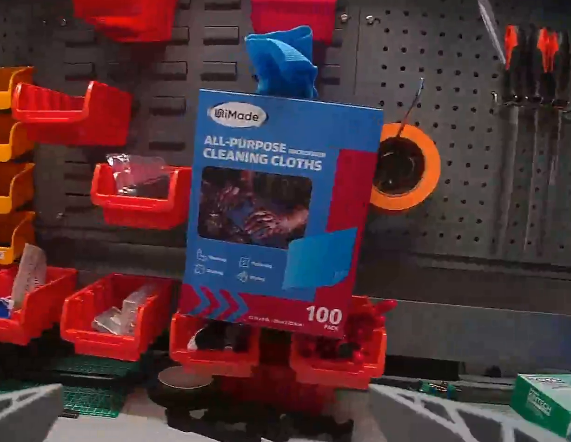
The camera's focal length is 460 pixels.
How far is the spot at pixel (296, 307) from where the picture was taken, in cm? approximately 47.7 cm
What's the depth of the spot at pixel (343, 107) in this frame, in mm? approximately 449 mm
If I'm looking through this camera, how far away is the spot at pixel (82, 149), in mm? approximately 675 mm
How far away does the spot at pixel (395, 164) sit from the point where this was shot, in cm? approximately 63.1 cm
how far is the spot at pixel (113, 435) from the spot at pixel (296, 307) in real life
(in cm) approximately 27.1 cm
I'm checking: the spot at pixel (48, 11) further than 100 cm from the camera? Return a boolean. false
